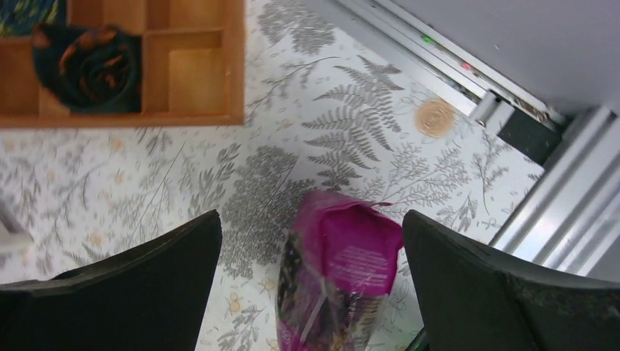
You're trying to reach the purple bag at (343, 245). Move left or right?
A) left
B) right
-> B
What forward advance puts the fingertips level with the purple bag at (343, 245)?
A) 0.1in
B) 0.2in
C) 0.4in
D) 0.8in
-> D
